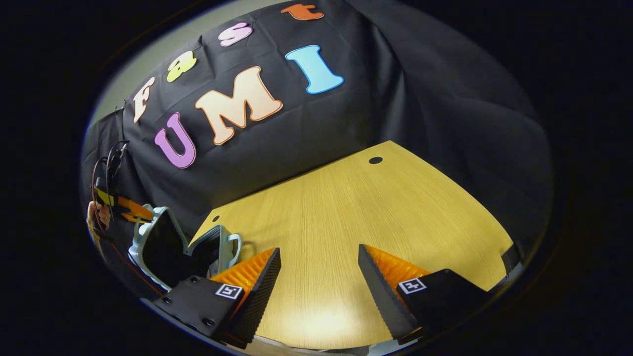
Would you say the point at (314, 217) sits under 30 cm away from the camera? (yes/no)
No.
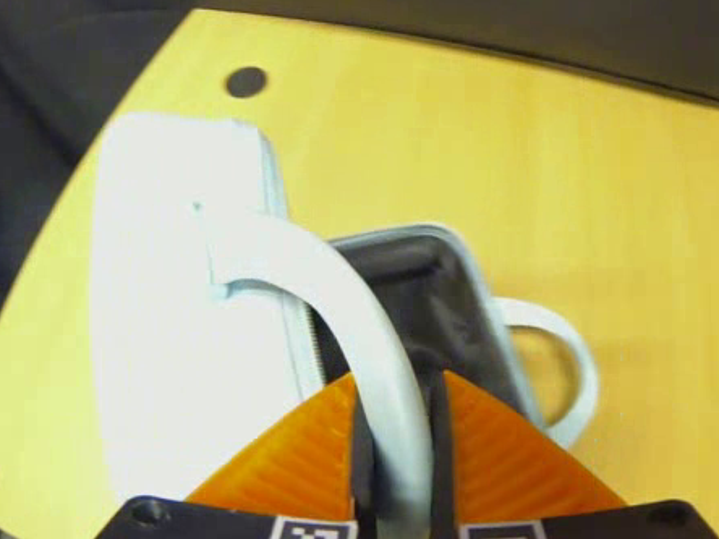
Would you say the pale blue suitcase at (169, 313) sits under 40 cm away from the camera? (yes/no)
Yes.
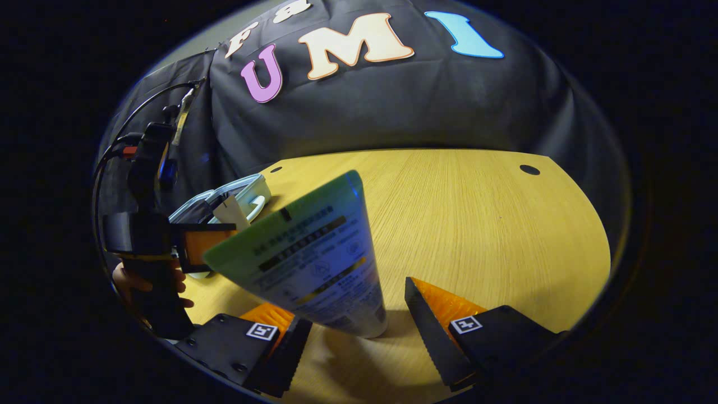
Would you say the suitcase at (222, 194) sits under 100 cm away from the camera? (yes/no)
Yes.
